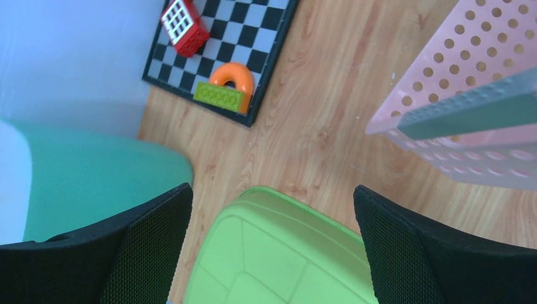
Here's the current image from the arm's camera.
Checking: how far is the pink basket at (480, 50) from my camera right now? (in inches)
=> approx. 8.6 inches
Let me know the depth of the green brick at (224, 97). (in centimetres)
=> approx. 44.5 centimetres
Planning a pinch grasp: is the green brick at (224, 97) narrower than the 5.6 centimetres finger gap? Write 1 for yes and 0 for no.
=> 1
